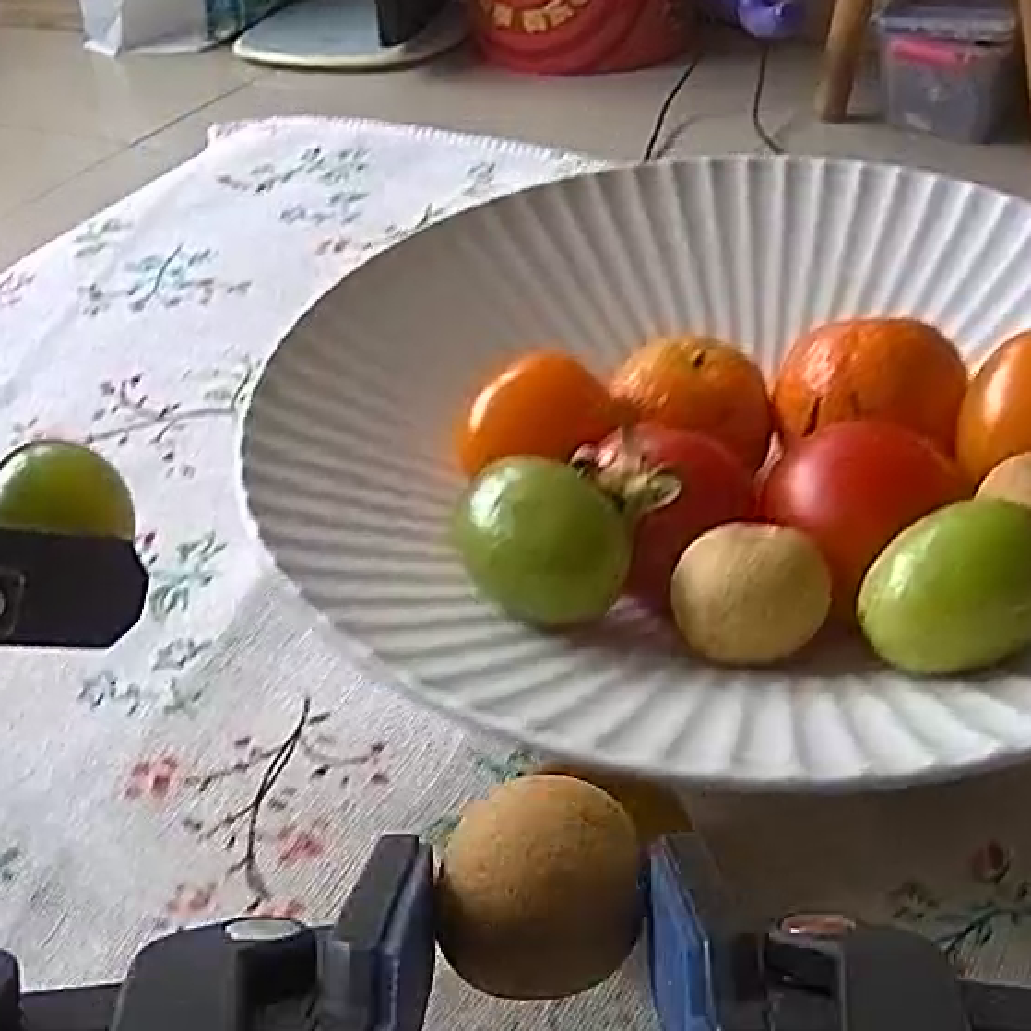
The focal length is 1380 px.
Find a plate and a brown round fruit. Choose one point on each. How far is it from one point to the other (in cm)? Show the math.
Plate: at (734, 257), depth: about 31.7 cm
Brown round fruit: at (543, 912), depth: about 13.6 cm
Offset in the image plane: about 11.5 cm
Depth offset = 31.7 - 13.6 = 18.1 cm
Distance = sqrt(offset in the image plane^2 + depth offset^2) = sqrt(11.5^2 + 18.1^2) = 21.4 cm
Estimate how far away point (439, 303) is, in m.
0.30
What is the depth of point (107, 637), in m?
0.20
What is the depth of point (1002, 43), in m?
1.06
